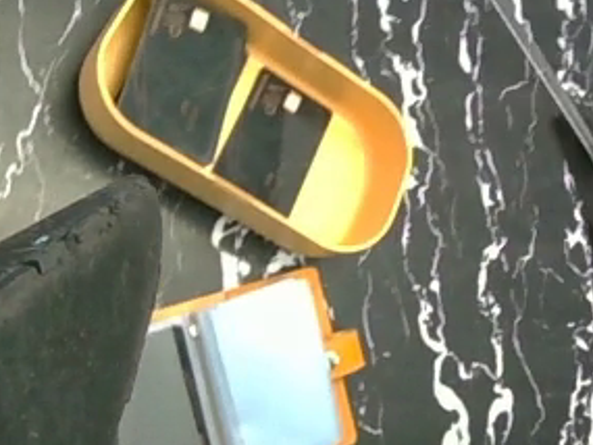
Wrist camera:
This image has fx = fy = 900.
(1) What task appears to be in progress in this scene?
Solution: The robot or gripper appears to be moving cards between a tray and an open holder.
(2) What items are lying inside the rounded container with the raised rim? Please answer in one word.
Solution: Cards
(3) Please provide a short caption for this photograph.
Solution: Objects on a marbled surface
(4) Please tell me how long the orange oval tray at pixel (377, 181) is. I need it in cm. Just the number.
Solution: 19.3
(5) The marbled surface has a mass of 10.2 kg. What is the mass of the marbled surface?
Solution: The marbled surface has a mass of 10.2 kg.
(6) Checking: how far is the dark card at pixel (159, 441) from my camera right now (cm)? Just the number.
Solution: 44.0
